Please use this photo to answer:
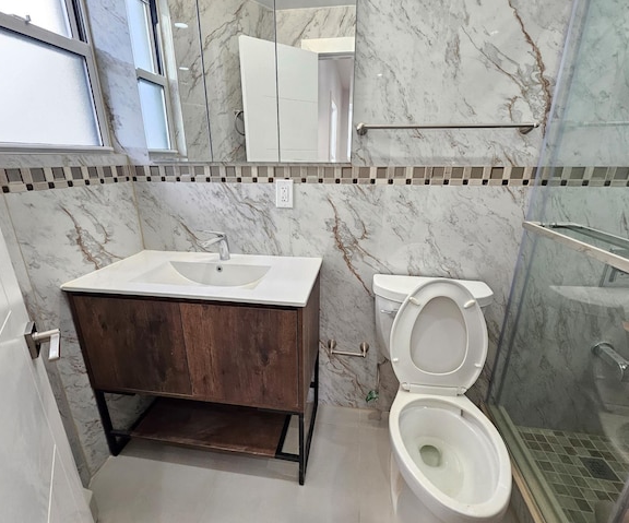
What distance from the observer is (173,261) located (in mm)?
1467

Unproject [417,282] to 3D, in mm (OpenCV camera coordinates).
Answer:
(457, 91, 1344)

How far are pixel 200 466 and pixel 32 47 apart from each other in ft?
5.98

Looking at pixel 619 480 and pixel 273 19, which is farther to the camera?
pixel 273 19

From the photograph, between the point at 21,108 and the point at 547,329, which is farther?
the point at 547,329

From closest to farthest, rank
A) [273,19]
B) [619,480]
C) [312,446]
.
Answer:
1. [619,480]
2. [273,19]
3. [312,446]

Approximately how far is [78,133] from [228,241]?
0.77m

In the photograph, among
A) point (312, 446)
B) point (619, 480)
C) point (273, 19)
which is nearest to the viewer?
point (619, 480)

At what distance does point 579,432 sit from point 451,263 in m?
0.82

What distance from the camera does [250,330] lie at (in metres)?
1.12

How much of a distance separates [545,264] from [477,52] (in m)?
0.91

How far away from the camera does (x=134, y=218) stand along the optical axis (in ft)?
5.05

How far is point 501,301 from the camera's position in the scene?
56.2 inches

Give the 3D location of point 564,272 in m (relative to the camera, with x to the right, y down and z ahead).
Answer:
(1.03, 0.04, 1.24)

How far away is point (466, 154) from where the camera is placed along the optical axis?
4.12 ft

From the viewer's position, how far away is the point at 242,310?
3.61 feet

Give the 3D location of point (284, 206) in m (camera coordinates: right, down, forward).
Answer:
(-0.14, -0.26, 1.43)

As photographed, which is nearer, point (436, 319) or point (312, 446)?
point (436, 319)

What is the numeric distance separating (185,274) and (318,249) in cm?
65

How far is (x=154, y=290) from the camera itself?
1135 millimetres

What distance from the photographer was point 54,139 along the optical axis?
3.97 feet

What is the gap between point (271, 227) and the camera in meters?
1.48

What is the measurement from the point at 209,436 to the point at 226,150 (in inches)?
52.0
